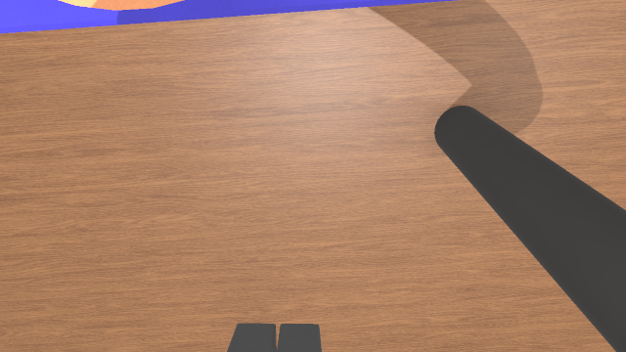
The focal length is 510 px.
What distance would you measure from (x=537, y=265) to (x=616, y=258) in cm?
64.1

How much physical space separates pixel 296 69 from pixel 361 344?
0.571 m

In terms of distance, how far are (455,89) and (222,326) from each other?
0.641 m

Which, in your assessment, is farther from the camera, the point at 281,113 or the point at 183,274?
the point at 183,274

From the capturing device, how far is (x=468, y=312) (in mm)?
1017

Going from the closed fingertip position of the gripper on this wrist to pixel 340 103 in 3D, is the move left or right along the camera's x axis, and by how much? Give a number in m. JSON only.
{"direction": "right", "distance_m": 0.056}

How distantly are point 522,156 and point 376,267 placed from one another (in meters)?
0.451

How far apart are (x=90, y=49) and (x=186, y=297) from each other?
494 mm

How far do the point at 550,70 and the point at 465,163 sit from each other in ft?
0.938

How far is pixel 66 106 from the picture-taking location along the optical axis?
34.56 inches

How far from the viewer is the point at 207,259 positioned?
3.204 feet

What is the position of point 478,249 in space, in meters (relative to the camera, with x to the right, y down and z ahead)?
(0.317, 0.141, 0.971)

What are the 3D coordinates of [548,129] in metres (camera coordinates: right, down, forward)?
(0.414, -0.082, 0.893)

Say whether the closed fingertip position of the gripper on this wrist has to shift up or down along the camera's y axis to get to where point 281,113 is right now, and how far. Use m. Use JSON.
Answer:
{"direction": "up", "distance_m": 0.149}

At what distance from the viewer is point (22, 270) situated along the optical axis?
0.984 metres

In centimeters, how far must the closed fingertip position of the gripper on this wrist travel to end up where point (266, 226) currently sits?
84.1

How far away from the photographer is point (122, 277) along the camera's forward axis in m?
0.989

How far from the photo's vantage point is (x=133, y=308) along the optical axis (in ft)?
3.321

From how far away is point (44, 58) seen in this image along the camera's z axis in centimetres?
85.1

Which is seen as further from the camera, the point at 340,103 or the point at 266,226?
the point at 266,226

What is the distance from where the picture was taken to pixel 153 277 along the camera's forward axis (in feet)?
3.245

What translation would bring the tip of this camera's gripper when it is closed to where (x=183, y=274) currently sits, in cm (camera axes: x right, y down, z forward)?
(-24.4, 15.0, 86.8)

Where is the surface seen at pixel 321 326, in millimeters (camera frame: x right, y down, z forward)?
(17, 304, 1027)

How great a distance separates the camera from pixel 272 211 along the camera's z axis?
944mm

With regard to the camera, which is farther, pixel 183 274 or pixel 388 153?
pixel 183 274
